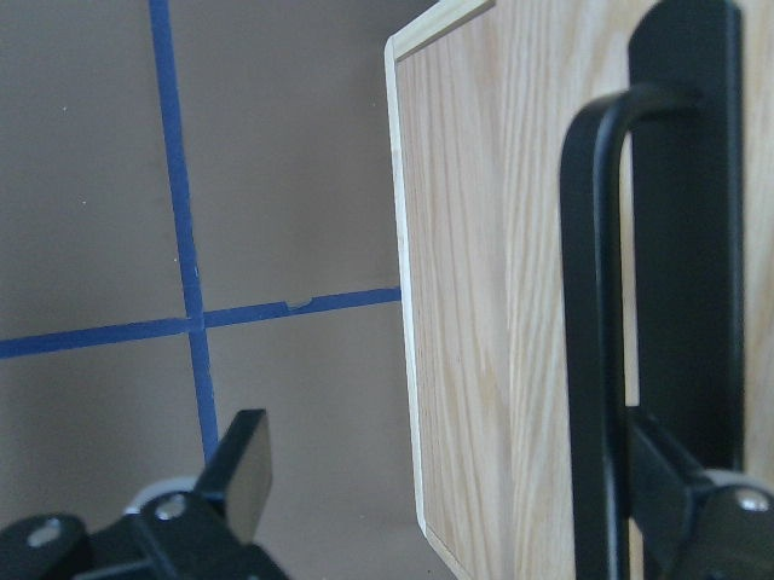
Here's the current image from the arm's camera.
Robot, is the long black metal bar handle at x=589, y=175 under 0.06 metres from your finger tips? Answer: nope
